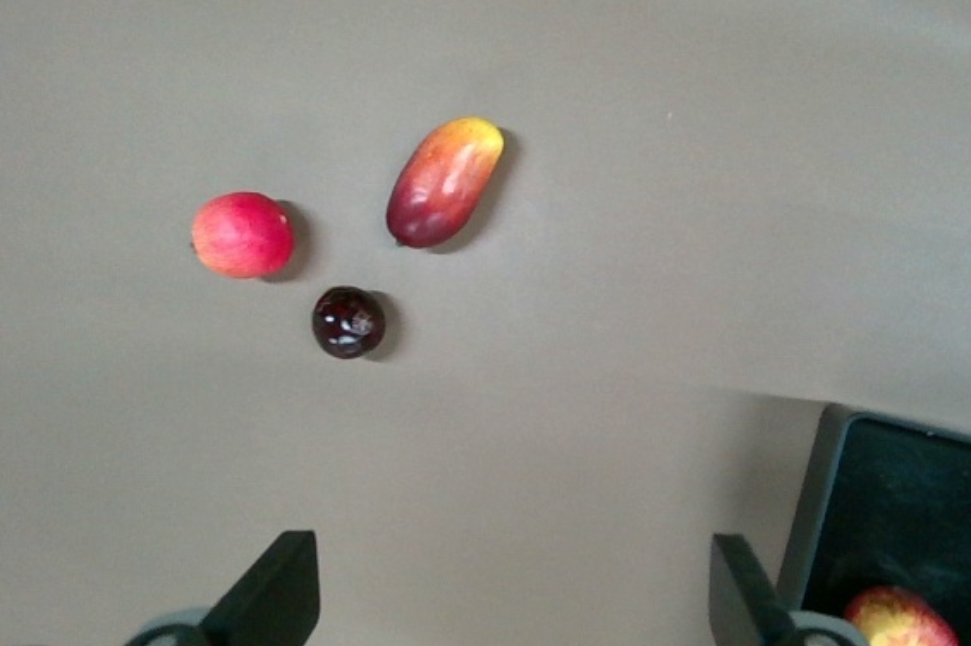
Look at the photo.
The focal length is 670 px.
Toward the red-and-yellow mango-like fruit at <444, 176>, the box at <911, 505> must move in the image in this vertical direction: up.
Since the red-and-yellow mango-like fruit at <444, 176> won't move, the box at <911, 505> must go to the left in the image to meet it.
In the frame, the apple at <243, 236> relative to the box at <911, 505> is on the left.
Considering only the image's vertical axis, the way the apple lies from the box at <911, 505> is up.
